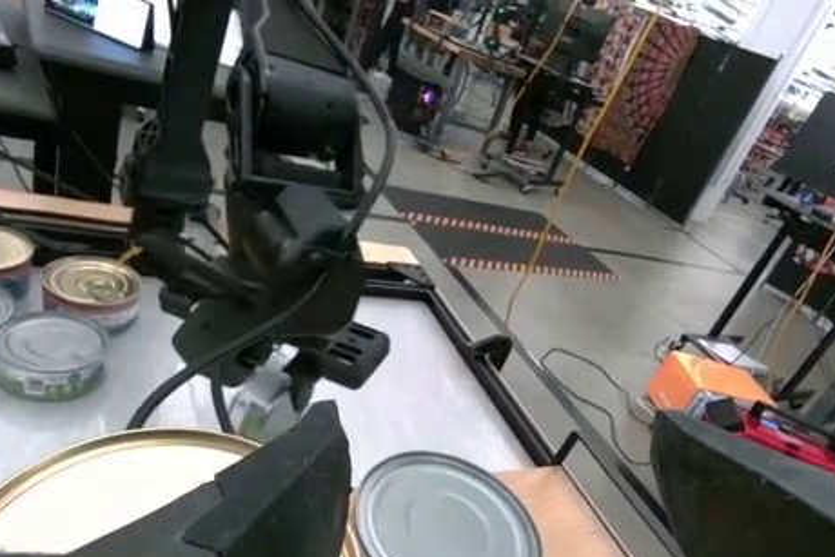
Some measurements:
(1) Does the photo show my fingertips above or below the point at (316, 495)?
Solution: The fingertips appear above the point at (316, 495) in the photo.
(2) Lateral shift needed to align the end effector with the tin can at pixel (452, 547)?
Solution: Maybe 0.011 meters left.
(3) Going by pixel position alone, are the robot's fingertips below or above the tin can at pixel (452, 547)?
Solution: The robot's fingertips appear above the tin can at pixel (452, 547) in the picture.
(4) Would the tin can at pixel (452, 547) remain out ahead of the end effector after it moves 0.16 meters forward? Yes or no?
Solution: No
